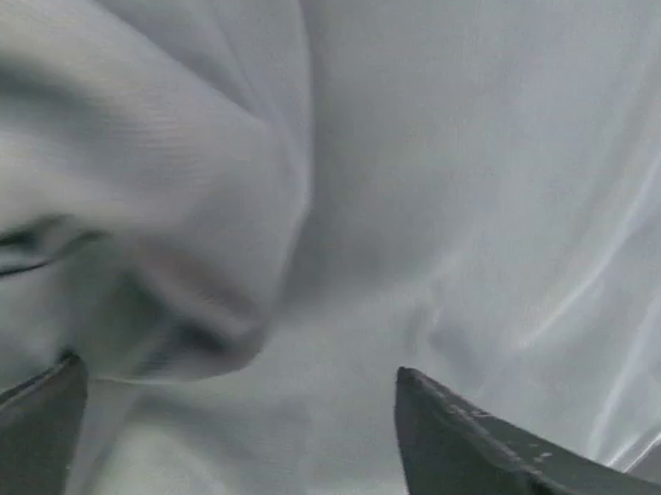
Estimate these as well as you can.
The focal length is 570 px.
The distance separating the sleeve at pixel <90, 130> from the fingertips is 72 mm.
The sideways correction needed to align the end effector with the grey cloth at pixel <543, 98> is 102 mm right.
The grey cloth at pixel <543, 98> sits 195 mm from the camera.
